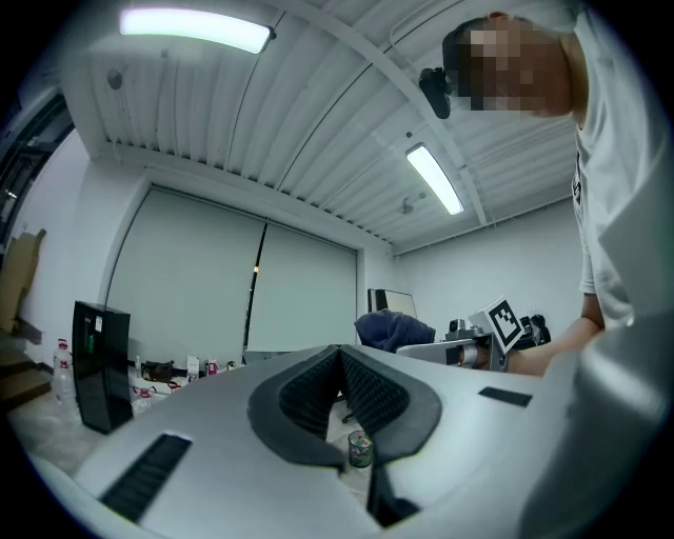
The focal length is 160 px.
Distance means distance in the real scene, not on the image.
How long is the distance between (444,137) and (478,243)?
2.159 meters

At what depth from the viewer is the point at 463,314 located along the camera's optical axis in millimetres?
2293

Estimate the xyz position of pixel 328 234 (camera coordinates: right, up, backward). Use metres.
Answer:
(-0.164, 0.595, -2.674)

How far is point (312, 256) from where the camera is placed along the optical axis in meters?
2.598

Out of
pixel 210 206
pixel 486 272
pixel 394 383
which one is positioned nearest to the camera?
pixel 394 383

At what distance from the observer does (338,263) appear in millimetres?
2900

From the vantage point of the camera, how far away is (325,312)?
8.242 ft

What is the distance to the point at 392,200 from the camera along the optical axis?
2.211 metres

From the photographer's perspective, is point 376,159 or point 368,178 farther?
point 368,178

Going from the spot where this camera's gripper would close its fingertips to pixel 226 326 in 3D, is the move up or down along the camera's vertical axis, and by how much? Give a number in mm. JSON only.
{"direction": "down", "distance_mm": 655}

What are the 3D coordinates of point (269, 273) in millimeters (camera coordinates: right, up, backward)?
(-954, -59, -2109)

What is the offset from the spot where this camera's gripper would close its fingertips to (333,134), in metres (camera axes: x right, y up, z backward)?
(-0.052, 1.422, -1.215)

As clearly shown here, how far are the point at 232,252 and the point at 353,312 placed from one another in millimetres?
2189

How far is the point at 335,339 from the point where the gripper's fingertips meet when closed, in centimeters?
262.5

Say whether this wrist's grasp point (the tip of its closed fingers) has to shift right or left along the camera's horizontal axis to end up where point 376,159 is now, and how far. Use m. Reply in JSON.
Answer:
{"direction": "right", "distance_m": 0.432}

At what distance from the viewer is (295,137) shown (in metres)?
1.358

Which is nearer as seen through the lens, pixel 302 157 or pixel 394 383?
pixel 394 383

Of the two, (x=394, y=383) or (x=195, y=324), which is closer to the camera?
(x=394, y=383)

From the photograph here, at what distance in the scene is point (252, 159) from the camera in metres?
1.578

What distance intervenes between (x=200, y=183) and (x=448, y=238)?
4.167 metres

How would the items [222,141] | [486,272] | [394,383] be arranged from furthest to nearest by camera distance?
[486,272], [222,141], [394,383]

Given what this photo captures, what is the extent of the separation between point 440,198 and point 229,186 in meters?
2.592

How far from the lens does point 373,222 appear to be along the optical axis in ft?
9.222

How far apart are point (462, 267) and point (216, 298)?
3872 mm

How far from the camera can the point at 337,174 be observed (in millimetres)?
1836

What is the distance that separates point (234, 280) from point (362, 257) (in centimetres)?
223.9

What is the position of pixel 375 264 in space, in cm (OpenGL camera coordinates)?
(76.7, 8.5, -316.6)
